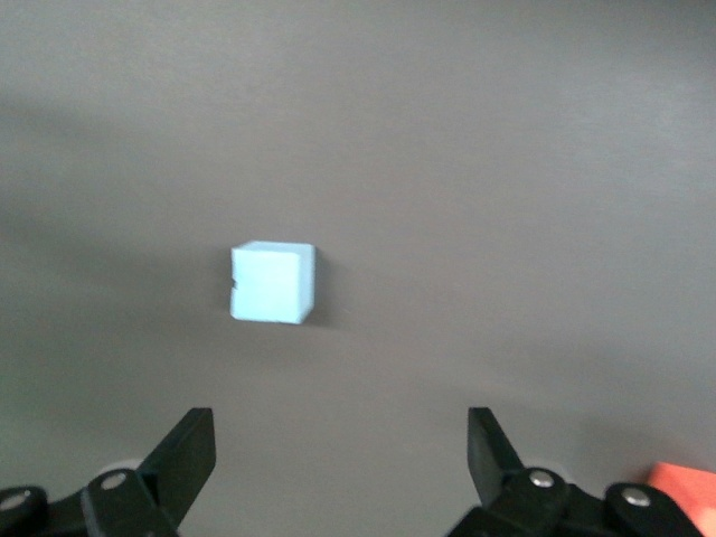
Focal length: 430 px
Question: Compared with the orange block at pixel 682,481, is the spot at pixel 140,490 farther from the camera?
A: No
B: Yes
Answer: A: No

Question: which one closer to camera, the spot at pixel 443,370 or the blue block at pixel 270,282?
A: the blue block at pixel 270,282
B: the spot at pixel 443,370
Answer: A: the blue block at pixel 270,282

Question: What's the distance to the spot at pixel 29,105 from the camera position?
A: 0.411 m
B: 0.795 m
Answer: A: 0.411 m

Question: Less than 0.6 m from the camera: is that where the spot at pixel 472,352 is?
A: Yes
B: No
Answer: A: Yes

